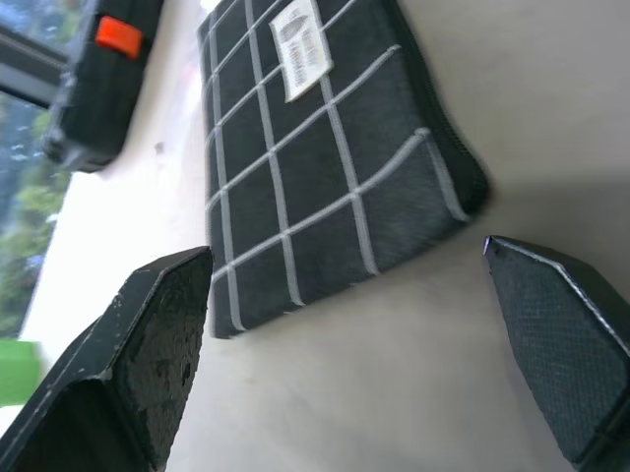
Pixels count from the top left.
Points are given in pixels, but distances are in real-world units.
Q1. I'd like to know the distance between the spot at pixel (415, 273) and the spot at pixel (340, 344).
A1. Straight line: 33 mm.

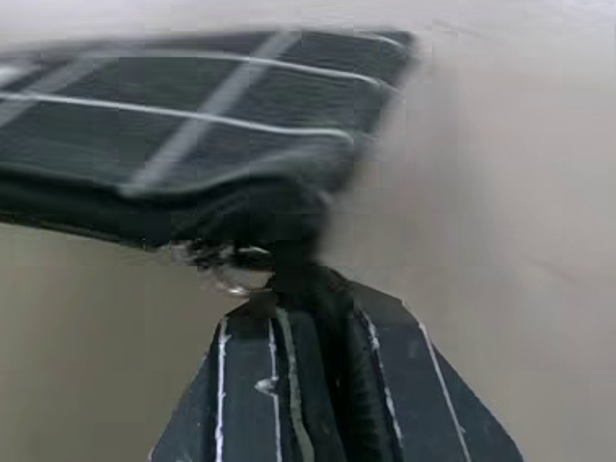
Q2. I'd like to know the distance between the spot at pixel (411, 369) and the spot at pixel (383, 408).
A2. Straight line: 6 mm.

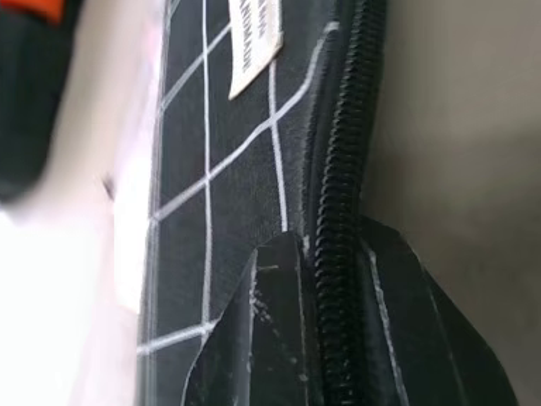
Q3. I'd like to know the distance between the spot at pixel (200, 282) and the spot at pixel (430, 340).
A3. Straight line: 78 mm.

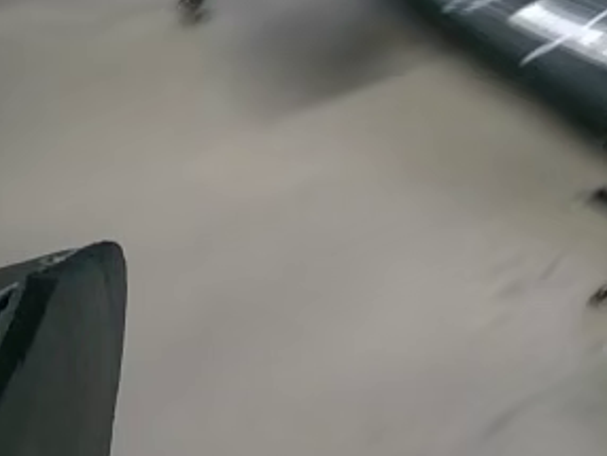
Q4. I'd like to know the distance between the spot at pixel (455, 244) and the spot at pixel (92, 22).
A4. Straight line: 189 mm.

